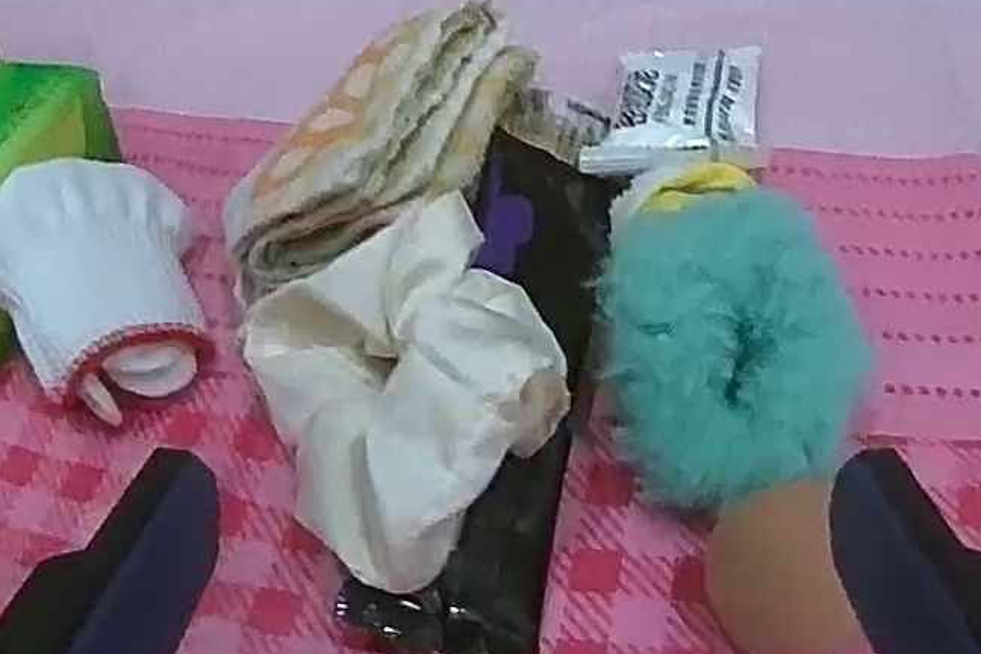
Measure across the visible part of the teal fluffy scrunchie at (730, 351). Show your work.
Real span: about 6.8 cm
Edges: (604, 376), (855, 319)
Span in pixels = sqrt((855 - 604)^2 + (376 - 319)^2) = 257 px
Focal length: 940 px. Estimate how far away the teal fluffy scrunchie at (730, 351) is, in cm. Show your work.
Depth = focal length * real span / span in pixels = 940 * 6.8 / 257 = 24.9 cm
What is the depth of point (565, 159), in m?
0.315
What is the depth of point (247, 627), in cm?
21.2
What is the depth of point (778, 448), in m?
0.220
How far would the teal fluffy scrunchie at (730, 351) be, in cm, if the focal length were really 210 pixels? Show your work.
Depth = focal length * real span / span in pixels = 210 * 6.8 / 257 = 5.6 cm
